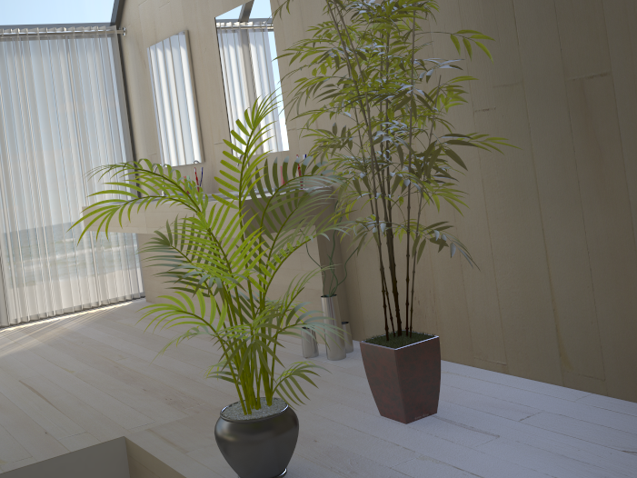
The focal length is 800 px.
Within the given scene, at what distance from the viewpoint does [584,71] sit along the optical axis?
2718 millimetres

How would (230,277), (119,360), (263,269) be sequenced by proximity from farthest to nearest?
(119,360) > (263,269) > (230,277)

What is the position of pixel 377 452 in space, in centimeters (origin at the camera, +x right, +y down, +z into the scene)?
(18, 66, 263)

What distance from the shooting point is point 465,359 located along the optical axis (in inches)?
136

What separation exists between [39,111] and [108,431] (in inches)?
128

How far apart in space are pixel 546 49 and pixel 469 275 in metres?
0.98

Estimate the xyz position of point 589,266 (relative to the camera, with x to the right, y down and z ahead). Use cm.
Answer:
(93, 9, 286)

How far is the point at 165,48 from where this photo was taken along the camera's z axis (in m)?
5.34

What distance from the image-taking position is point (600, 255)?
282 cm

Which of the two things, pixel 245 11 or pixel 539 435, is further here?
pixel 245 11

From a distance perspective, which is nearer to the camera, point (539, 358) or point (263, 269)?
point (263, 269)

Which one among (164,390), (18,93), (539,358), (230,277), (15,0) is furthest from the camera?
(15,0)

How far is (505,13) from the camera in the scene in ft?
9.65

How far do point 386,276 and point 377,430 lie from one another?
1.09m

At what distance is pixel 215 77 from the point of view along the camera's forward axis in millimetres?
4864

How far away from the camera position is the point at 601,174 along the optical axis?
2.75 meters

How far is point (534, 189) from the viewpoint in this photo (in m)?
2.99

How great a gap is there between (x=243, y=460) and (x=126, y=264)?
150 inches

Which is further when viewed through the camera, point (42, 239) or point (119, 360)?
point (42, 239)

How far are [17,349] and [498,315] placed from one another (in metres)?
3.01

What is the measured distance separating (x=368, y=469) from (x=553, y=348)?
0.95 meters

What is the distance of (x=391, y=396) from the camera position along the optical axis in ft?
9.40

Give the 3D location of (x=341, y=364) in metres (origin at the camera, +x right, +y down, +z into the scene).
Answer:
(0.10, 0.55, 3.69)
